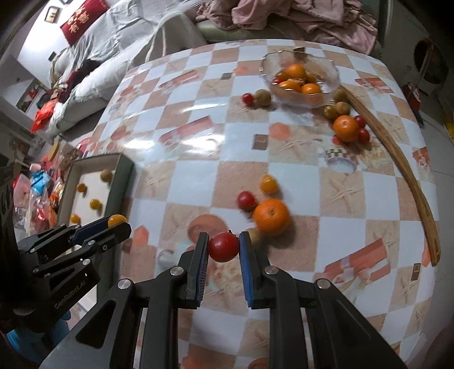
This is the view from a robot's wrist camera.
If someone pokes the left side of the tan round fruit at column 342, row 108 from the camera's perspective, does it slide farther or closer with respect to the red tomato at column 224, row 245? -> Farther
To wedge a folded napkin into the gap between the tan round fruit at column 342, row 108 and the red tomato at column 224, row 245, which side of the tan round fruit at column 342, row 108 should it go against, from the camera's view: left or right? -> Left
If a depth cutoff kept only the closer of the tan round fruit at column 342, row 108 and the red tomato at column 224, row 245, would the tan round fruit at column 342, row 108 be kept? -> No
